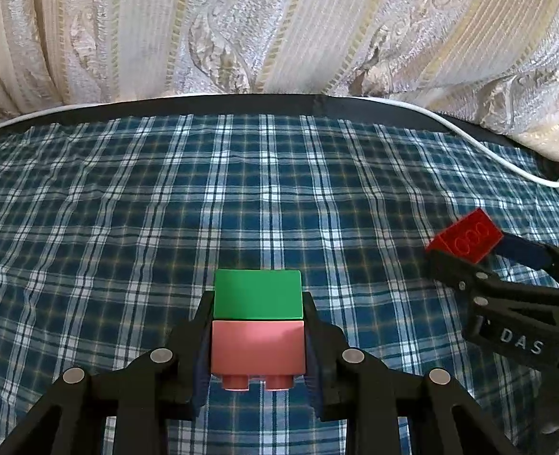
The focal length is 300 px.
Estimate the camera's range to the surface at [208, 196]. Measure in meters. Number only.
0.196

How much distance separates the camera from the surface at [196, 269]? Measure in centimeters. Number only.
16.3

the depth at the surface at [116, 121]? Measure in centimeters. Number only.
24.5

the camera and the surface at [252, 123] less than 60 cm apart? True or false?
true

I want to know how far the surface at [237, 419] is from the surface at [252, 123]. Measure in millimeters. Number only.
229

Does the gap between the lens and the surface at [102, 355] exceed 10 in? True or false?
false

